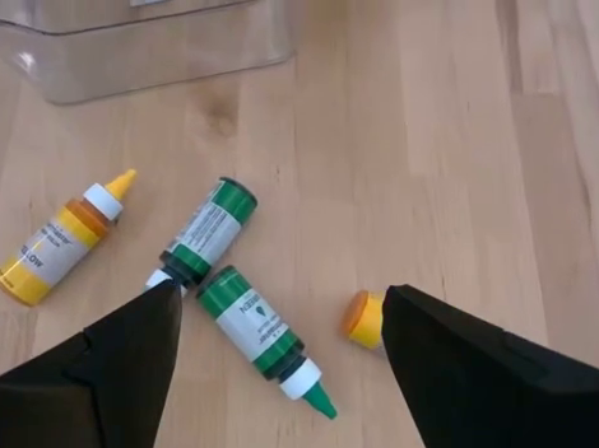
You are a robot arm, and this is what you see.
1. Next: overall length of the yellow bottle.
Approximately 11.8 cm
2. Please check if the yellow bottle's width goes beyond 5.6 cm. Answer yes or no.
No
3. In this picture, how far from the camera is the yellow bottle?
Approximately 28.3 cm
